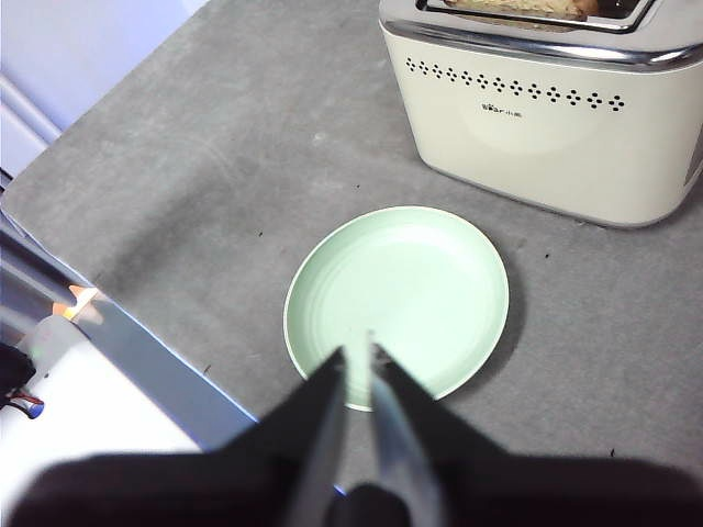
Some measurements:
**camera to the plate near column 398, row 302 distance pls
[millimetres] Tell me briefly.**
443 millimeters from the camera.

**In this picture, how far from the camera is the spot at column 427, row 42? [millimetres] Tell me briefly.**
The spot at column 427, row 42 sits about 362 millimeters away.

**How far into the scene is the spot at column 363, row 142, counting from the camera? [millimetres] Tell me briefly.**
Close to 581 millimeters.

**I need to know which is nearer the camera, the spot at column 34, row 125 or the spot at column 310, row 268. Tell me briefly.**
It looks like the spot at column 310, row 268 is nearer.

